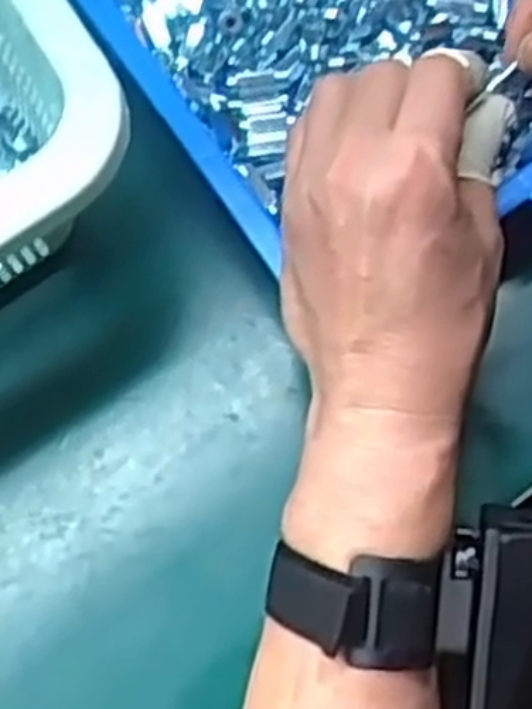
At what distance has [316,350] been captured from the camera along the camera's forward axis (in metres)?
0.401

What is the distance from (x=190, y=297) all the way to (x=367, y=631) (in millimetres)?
165

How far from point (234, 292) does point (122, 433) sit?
74mm

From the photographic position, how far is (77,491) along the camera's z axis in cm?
47.3

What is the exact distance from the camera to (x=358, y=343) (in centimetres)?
38.6

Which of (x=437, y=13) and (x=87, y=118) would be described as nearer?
(x=87, y=118)

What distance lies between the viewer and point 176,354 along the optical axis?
0.477 meters

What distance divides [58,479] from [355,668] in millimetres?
156

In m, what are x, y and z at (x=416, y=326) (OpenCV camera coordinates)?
(0.051, -0.010, 0.375)

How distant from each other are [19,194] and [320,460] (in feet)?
0.447

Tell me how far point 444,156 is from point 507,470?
14.2 centimetres

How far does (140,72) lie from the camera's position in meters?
0.469

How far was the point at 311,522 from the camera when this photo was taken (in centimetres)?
39.1

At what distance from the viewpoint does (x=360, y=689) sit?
37.7cm

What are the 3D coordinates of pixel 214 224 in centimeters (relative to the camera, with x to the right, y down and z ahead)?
(-2.2, -5.6, 47.4)

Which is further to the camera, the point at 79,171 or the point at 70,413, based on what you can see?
the point at 70,413

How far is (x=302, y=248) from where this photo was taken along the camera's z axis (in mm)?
397

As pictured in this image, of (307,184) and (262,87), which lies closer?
(307,184)

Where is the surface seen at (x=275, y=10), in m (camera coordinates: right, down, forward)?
(0.004, -0.158, 0.498)

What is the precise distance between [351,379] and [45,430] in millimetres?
146

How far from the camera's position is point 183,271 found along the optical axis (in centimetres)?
47.5
